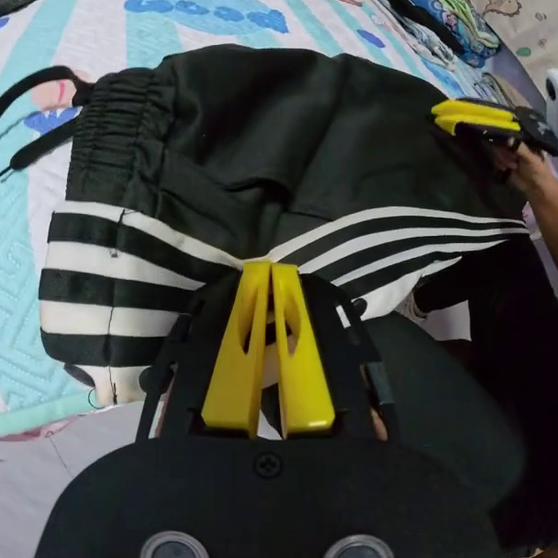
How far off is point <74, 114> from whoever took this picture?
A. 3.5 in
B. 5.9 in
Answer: B.
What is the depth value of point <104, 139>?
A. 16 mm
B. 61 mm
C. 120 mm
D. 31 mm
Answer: C.
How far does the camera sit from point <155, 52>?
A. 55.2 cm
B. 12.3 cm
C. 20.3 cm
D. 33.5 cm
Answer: C.
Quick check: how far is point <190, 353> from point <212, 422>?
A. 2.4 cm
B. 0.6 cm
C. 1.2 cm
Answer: A.
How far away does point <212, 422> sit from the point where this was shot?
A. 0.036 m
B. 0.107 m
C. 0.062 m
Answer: C.
